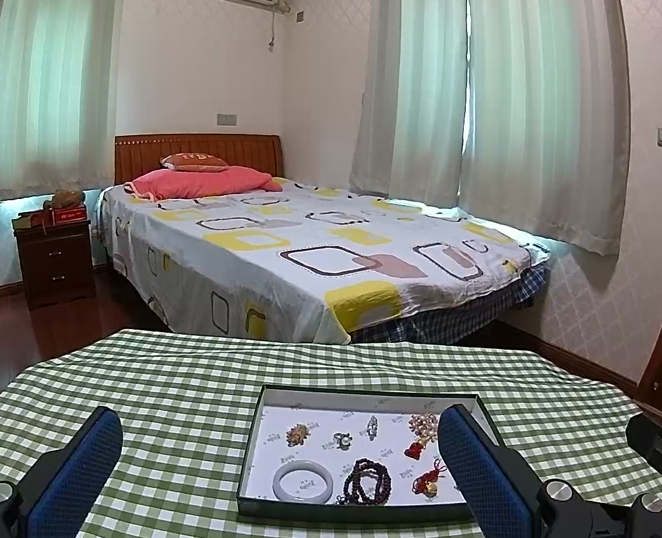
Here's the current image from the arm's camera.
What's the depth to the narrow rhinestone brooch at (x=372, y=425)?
50.5 cm

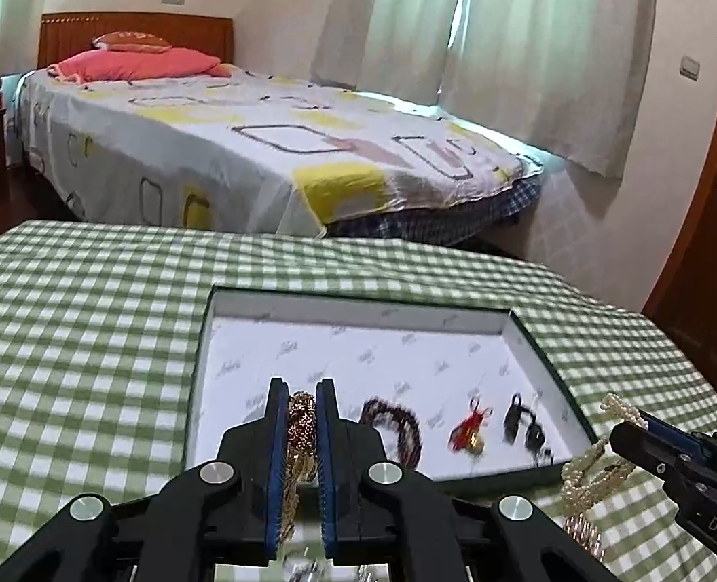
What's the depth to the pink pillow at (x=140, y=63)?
161.8 cm

